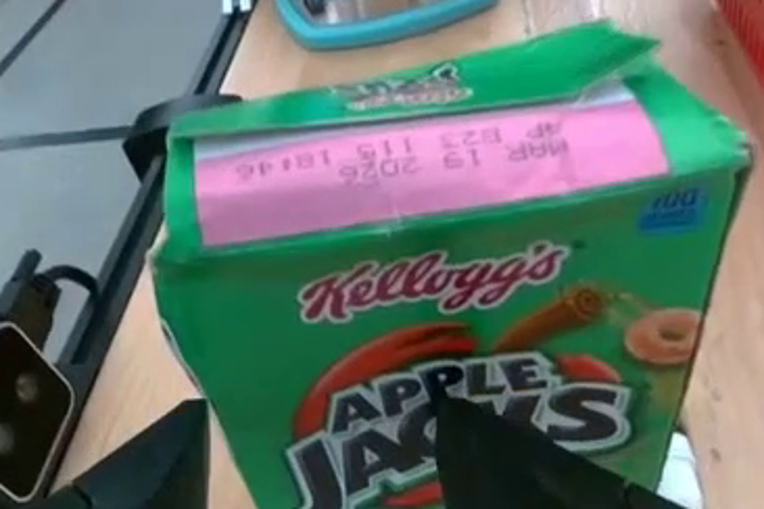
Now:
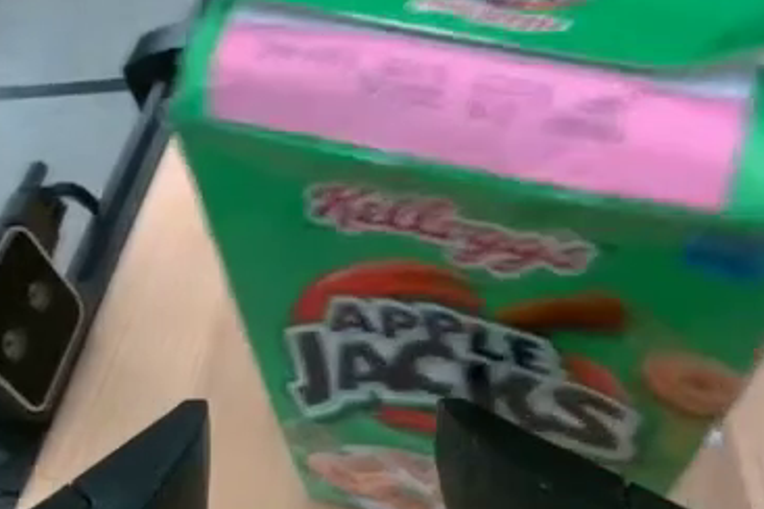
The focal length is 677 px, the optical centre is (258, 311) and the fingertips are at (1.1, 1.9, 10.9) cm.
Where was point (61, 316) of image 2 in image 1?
[50, 404]
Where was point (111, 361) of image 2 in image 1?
[100, 447]
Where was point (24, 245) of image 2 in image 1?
[12, 340]
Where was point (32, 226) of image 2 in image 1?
[21, 319]
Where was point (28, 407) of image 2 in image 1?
[14, 498]
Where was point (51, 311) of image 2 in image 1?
[39, 402]
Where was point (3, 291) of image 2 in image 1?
out of view
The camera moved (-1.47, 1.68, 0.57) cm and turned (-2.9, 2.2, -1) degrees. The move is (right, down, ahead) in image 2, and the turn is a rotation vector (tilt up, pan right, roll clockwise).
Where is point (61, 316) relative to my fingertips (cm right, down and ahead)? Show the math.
In image 1: (50, 404)
Lens distortion: small
Corrected for the turn = (50, 404) rotated by (2.9, -2.2, 1) degrees = (21, 366)
Shift in y = 366 − 316 = 50 px
Pixels from centre = 366 − 311 = 55 px
Depth = (focal length × move down − pixels from centre × move ahead) / shift = (677 × 1.68 − 55 × 0.57) / 50 = (1137.36 − 31.35) / 50 = 1106.01 / 50 = 22.1 cm
Right of the camera = (x − centre x) × depth / focal length = (61 − 258) × 22.1 / 677 = -6.4 cm
Down from the camera = (y − centre y) × depth / focal length = (316 − 311) × 22.1 / 677 = 0.2 cm
Offset = (right, down, depth) − fingertips = (-6.4, 0.2, 22.1) − (1.1, 1.9, 10.9) = (-7.5, -1.7, 11.2) cm
Is that point where the fingertips would close? no
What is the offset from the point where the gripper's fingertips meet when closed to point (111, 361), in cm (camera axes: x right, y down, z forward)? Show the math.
In image 1: (100, 447)
Lens distortion: small
Corrected for the turn = (100, 447) rotated by (2.9, -2.2, 1) degrees = (72, 410)
Shift in y = 410 − 361 = 49 px
Pixels from centre = 410 − 311 = 99 px
Depth = (focal length × move down − pixels from centre × move ahead) / shift = (677 × 1.68 − 99 × 0.57) / 49 = (1137.36 − 56.43) / 49 = 1080.93 / 49 = 22.1 cm
Right of the camera = (x − centre x) × depth / focal length = (111 − 258) × 22.1 / 677 = -4.8 cm
Down from the camera = (y − centre y) × depth / focal length = (361 − 311) × 22.1 / 677 = 1.6 cm
Offset = (right, down, depth) − fingertips = (-4.8, 1.6, 22.1) − (1.1, 1.9, 10.9) = (-5.9, -0.3, 11.2) cm
Is that point where the fingertips would close? no
